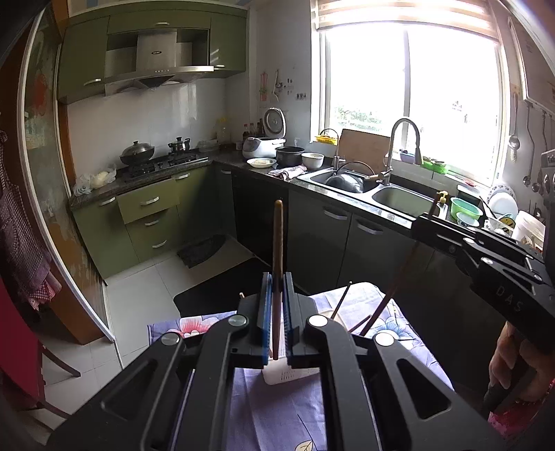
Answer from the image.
Relative to the camera, the white perforated plastic utensil basket at column 290, row 375 sits at a depth of 0.32 meters.
Out of the point at column 212, row 147 and the point at column 325, row 123, the one further from the camera is the point at column 212, row 147.
Seen from the camera, the tabletop at column 360, row 299 lies at a depth of 0.54 meters.
